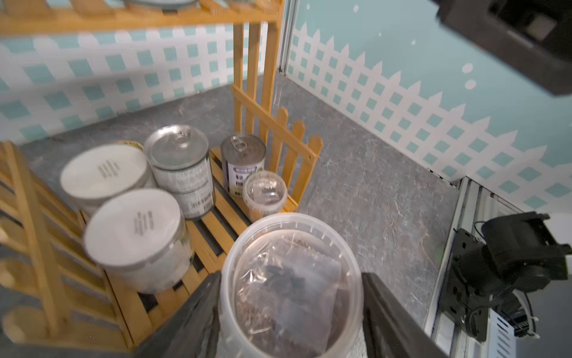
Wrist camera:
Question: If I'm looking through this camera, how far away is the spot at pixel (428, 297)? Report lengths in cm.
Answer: about 34.1 cm

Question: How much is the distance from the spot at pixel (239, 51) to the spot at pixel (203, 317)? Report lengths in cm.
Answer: about 35.1 cm

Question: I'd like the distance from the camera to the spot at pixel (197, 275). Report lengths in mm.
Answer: about 276 mm

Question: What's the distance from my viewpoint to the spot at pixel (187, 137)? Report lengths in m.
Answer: about 0.272 m

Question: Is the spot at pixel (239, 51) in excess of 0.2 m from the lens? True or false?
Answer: true

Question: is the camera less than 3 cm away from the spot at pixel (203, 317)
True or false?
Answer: false

